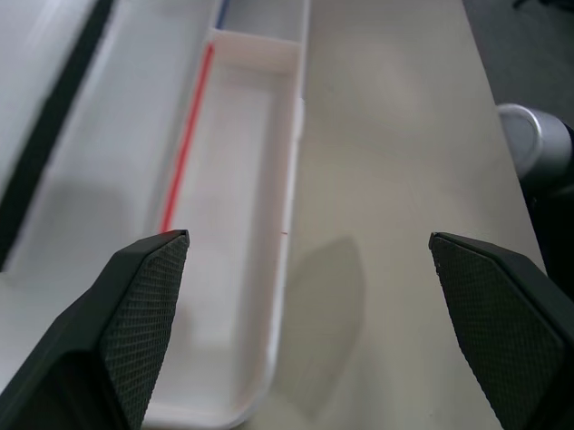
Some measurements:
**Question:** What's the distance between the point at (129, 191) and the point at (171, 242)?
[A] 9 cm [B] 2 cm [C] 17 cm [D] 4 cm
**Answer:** D

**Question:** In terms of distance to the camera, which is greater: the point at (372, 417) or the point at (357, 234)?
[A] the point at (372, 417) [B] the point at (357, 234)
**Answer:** B

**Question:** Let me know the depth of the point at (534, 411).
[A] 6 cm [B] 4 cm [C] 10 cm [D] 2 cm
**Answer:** A

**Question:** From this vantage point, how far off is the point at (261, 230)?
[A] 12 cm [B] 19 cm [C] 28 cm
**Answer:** A

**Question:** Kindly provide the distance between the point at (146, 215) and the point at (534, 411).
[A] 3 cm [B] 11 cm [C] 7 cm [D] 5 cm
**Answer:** B

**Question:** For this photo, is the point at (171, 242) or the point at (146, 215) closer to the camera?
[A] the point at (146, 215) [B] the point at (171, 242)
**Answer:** B

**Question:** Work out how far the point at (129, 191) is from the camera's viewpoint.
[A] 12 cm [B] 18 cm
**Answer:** A

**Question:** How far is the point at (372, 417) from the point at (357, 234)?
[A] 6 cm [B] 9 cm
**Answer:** A

